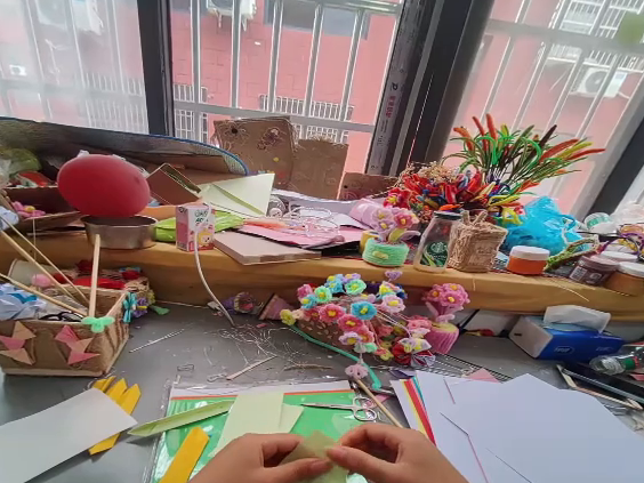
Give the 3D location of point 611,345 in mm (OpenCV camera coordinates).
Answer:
(495, 235, 573)

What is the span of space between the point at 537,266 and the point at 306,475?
59.3 cm

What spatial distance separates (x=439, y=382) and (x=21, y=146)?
3.526ft

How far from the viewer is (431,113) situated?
1.108 metres

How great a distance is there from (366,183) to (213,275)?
603 millimetres

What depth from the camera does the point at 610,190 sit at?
47.98 inches

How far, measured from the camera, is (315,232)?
744mm

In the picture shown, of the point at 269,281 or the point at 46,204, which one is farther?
the point at 46,204

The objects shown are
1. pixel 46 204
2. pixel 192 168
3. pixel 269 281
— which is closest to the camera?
pixel 269 281

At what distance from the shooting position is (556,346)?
1.813 feet

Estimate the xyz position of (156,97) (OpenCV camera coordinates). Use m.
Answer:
(-0.436, -0.494, 1.087)

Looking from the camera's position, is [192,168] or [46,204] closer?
[46,204]

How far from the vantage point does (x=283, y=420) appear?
1.092 ft

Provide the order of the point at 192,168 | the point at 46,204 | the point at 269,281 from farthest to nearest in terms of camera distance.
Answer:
the point at 192,168 → the point at 46,204 → the point at 269,281

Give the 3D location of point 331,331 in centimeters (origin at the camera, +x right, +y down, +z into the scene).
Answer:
(1.4, 17.6, 51.3)

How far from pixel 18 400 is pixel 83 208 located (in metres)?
0.341

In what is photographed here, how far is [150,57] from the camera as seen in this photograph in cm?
105.6

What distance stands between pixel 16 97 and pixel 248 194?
84.2 centimetres

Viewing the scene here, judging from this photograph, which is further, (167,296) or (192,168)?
(192,168)

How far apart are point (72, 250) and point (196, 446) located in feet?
1.391

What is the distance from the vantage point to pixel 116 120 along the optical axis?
1175mm

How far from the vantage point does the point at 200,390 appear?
1.234 ft

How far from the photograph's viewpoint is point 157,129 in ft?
3.636
